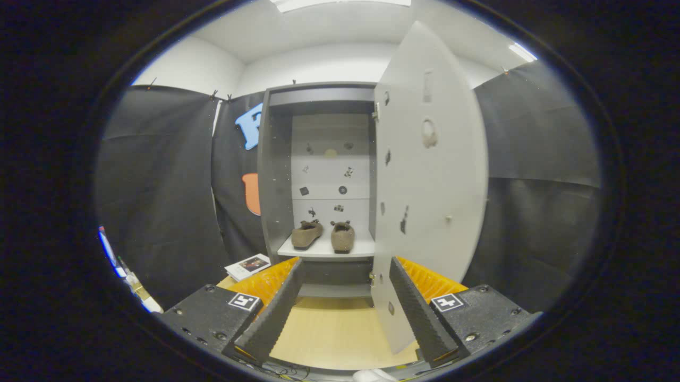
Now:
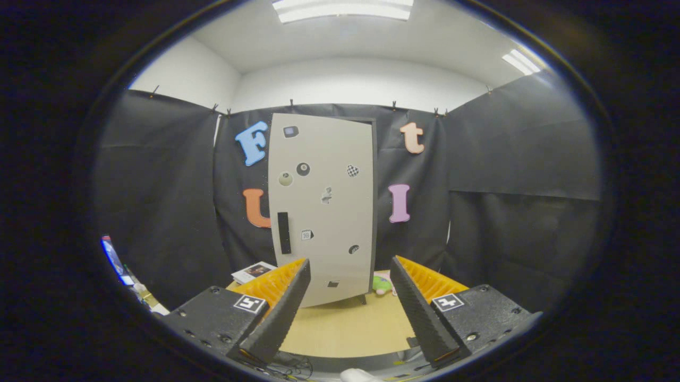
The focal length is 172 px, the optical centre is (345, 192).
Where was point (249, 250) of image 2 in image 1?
[249, 240]
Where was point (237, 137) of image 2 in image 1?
[237, 121]
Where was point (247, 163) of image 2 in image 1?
[247, 147]
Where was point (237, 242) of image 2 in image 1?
[236, 232]
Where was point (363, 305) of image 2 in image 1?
[371, 309]
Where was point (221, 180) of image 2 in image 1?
[220, 166]
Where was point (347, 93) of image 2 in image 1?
[355, 72]
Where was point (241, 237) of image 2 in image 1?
[240, 227]
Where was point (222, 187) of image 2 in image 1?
[221, 173]
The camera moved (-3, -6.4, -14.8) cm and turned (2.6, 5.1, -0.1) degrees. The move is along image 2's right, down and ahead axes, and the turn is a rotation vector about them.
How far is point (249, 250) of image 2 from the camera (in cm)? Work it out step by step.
In image 1: (249, 240)
Lens distortion: too large to triangulate
Depth by eye: about 103.0 cm
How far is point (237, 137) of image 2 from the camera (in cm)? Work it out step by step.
In image 1: (237, 121)
Lens distortion: too large to triangulate
Depth by eye: about 104.9 cm
